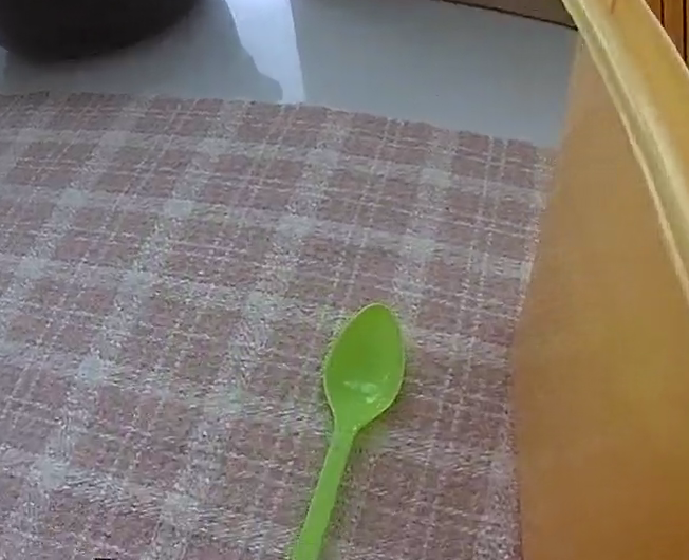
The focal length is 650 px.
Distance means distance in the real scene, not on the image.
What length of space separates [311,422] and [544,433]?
0.076 metres

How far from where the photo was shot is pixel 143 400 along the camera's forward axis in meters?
0.204

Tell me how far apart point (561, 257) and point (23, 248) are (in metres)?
0.207

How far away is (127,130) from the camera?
28.6 cm

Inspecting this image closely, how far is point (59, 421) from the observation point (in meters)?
0.199

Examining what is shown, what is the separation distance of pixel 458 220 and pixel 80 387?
0.506 feet

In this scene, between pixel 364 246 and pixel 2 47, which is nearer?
pixel 364 246

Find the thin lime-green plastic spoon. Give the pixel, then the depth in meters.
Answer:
[308,546], 0.176 meters

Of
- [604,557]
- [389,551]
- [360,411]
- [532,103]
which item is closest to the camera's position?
[604,557]

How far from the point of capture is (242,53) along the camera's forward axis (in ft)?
1.070

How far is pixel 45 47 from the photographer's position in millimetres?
321

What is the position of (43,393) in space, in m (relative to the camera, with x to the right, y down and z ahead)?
(-0.104, 0.038, 0.205)

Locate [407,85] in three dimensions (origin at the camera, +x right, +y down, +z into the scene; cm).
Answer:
(3.3, -9.5, 30.8)

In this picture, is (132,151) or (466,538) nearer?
(466,538)

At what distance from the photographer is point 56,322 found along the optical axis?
223mm

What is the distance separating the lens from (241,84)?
30.9cm

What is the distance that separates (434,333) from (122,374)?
10.8cm

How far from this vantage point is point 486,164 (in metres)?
0.271
